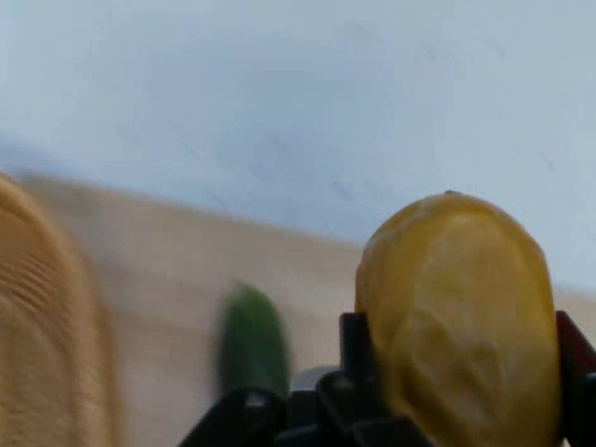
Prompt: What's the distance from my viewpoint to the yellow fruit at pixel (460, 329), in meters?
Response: The depth is 0.15 m.

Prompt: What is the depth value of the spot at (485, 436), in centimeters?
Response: Roughly 15 cm.

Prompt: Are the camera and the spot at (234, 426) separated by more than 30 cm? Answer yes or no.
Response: no

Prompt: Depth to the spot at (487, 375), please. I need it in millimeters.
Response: It's roughly 149 mm from the lens.

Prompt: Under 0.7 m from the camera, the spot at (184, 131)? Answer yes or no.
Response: yes

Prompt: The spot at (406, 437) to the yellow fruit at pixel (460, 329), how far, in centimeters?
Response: I get 5 cm.

